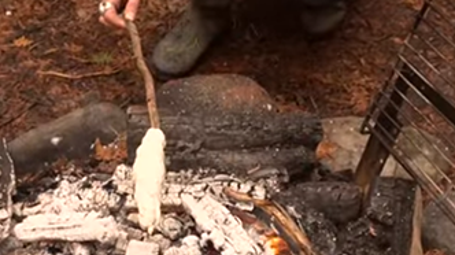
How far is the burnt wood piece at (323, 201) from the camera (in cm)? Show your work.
Opposite edges: (273, 198), (361, 202)
Real size ≈ 18.8 cm
Size in the image = √((361 − 273)² + (202 − 198)²) = 88 px
Focal length ≈ 790 px
Depth = focal length × real size ÷ size in the image = 790 × 18.8 ÷ 88 = 168.8 cm
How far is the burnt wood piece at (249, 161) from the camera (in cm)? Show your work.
Opposite edges: (166, 163), (315, 160)
Real size ≈ 32.5 cm
Size in the image = √((315 − 166)² + (163 − 160)²) = 149 px
Depth = focal length × real size ÷ size in the image = 790 × 32.5 ÷ 149 = 172.3 cm
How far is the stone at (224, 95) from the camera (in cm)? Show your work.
Opposite edges: (156, 94), (270, 95)
Real size ≈ 32.5 cm
Size in the image = √((270 − 156)² + (95 − 94)²) = 114 px
Depth = focal length × real size ÷ size in the image = 790 × 32.5 ÷ 114 = 225.2 cm
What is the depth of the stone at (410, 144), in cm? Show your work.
Opposite edges: (316, 150), (448, 160)
Real size ≈ 36.9 cm
Size in the image = √((448 − 316)² + (160 − 150)²) = 132 px
Depth = focal length × real size ÷ size in the image = 790 × 36.9 ÷ 132 = 220.8 cm
